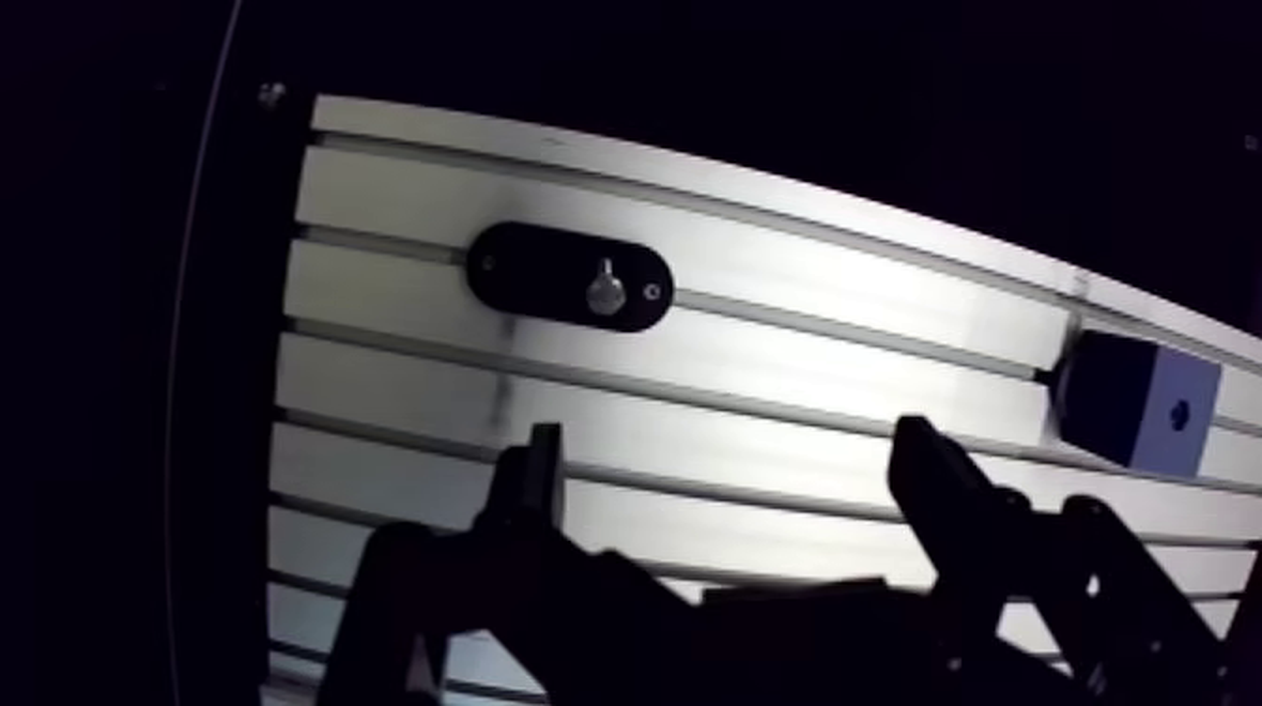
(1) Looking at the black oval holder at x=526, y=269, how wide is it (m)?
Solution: 0.045 m.
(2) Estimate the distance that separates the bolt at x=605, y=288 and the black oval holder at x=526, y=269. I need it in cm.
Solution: 5.7 cm.
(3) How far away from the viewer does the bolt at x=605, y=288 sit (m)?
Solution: 0.314 m.
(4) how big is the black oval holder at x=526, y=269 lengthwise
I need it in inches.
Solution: 4.1 in.
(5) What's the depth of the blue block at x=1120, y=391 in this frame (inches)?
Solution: 13.7 in.
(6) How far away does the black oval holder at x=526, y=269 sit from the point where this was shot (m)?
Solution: 0.354 m.
